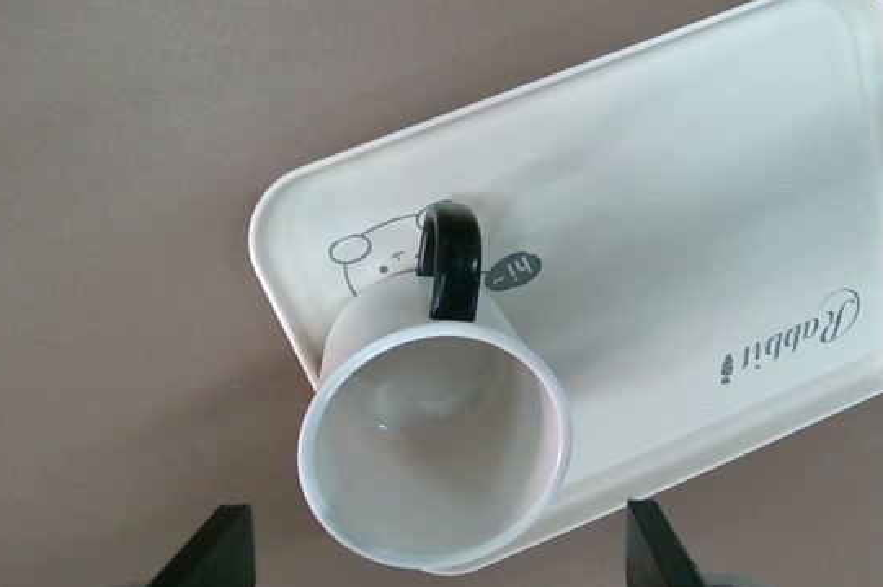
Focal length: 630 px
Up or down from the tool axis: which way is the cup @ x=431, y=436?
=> down
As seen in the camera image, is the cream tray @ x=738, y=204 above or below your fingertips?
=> above
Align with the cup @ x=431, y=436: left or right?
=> left
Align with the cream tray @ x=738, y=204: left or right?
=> right
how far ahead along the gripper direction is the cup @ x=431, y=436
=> 14.2 centimetres
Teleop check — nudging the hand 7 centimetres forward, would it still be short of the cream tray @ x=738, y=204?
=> yes
